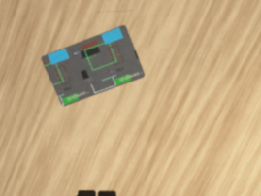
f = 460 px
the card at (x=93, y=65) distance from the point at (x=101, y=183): 5 inches.
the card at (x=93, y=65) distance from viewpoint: 17 inches.
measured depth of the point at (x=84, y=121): 18 inches.
